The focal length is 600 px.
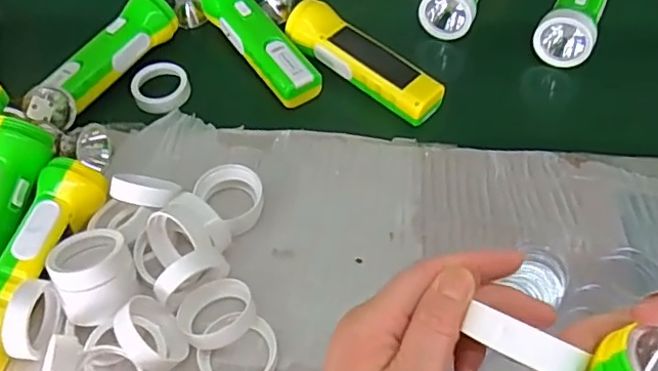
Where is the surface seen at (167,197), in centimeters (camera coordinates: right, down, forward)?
(-11.8, 0.9, 43.7)

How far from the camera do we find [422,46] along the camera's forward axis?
0.598m

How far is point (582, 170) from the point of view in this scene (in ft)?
1.562

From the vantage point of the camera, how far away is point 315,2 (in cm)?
54.3

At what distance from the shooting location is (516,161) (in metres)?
0.483

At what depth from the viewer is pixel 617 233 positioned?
0.445m

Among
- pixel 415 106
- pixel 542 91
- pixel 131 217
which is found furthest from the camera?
pixel 542 91

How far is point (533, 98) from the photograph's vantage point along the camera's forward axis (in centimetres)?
57.0

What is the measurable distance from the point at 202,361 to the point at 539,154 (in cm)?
30.4

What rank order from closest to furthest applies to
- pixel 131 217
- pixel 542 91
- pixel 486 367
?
1. pixel 486 367
2. pixel 131 217
3. pixel 542 91

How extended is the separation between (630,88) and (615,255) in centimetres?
20.1

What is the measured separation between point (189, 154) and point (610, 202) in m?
0.336

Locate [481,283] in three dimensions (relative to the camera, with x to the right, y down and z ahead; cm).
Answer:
(7.1, 4.6, 28.0)

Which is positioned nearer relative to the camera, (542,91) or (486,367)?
(486,367)

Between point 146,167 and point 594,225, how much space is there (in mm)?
354

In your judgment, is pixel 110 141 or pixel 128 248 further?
pixel 110 141

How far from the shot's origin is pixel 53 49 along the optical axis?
640mm

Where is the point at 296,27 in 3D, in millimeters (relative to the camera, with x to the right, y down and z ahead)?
(-29, -141, 536)

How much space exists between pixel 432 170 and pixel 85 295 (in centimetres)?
27.1

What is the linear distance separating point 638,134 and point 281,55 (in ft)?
1.078

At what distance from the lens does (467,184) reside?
472 mm

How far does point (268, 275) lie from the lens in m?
0.444
